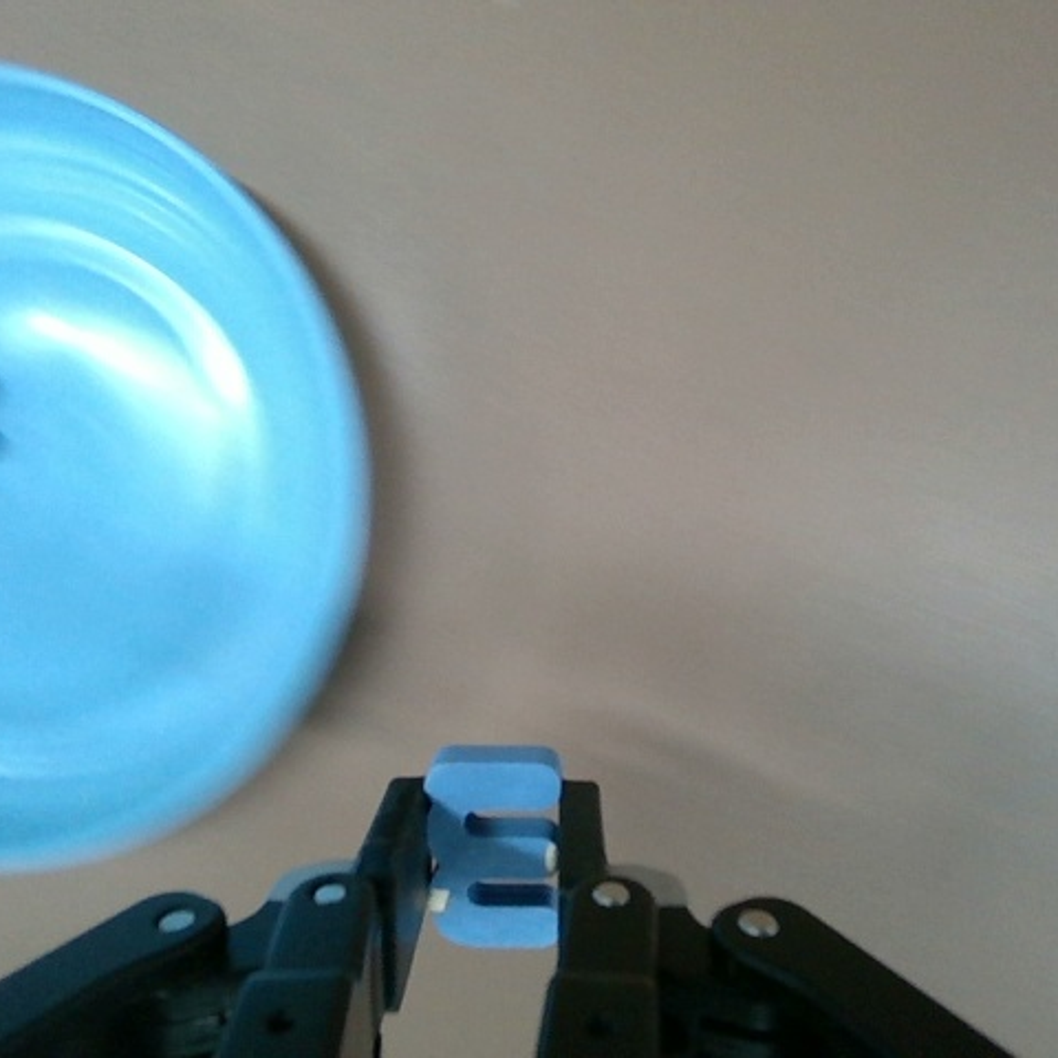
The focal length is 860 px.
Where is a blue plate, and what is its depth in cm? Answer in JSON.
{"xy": [100, 439], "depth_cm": 22.6}
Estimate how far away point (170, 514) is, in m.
0.227
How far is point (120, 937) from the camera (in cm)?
10.6
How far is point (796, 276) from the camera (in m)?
0.227
